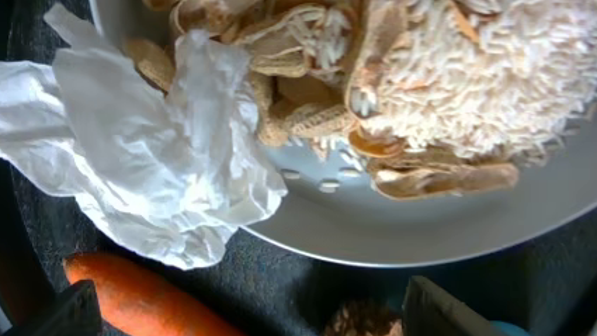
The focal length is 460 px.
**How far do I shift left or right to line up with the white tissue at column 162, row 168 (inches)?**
Probably 0.7 in left.

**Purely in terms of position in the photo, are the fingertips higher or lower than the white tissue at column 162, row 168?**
In the photo, the fingertips appear lower than the white tissue at column 162, row 168.

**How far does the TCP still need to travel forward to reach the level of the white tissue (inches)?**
About 0.4 in.

